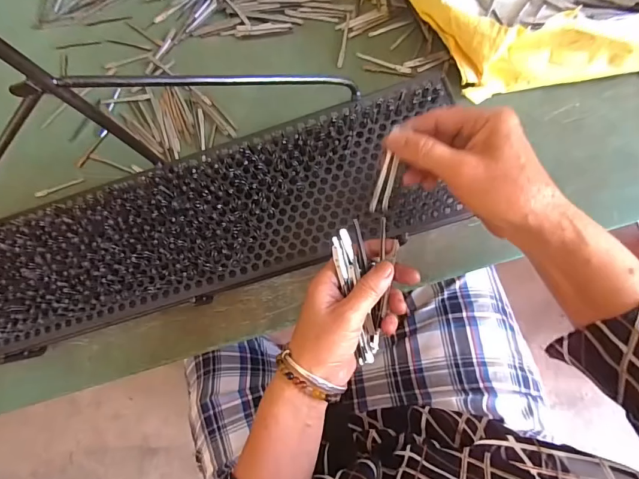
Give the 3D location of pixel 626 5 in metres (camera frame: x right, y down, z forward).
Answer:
(0.320, -0.246, 0.430)

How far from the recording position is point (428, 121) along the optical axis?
29.2 cm

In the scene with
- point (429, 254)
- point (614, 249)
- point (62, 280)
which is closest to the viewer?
point (614, 249)

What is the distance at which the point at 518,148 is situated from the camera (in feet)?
0.872

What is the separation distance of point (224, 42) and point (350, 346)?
405 mm

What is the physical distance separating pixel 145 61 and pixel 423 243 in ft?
1.344

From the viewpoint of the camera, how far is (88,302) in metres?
0.368

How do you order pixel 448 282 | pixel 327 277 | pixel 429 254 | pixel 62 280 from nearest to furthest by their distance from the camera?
pixel 327 277 → pixel 62 280 → pixel 429 254 → pixel 448 282

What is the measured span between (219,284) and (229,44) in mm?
310

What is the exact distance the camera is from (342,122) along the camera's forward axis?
376 millimetres

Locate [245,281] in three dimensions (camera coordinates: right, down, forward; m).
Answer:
(-0.072, 0.041, 0.370)

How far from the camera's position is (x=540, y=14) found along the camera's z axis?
0.438 metres

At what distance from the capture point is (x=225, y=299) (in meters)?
0.440

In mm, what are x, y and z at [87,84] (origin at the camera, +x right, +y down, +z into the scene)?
(-158, -106, 250)

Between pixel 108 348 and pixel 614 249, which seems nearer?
pixel 614 249

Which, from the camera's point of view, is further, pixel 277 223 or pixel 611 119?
pixel 611 119

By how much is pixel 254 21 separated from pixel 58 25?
10.88 inches

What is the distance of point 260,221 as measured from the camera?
1.229 feet

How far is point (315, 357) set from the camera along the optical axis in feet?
0.956

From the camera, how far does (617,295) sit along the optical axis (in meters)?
0.266

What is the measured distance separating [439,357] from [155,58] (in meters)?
0.504

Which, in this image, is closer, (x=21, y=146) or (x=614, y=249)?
(x=614, y=249)

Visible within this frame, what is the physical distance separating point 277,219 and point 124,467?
3.524 feet
